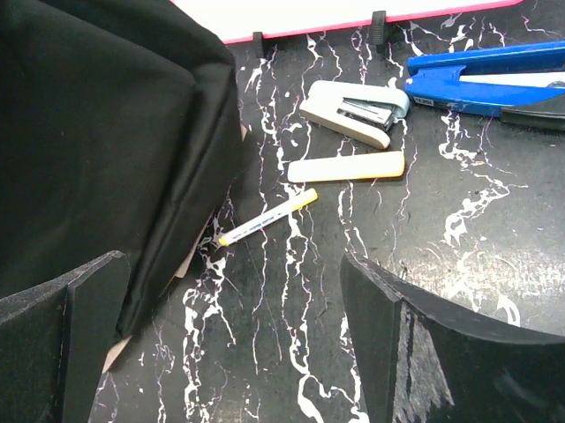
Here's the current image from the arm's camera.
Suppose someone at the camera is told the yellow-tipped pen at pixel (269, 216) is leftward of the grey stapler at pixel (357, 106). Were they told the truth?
yes
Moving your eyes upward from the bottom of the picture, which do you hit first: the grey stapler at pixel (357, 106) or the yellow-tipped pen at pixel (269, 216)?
the yellow-tipped pen
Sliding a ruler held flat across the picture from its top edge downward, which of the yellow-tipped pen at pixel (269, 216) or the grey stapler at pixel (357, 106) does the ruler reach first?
the grey stapler
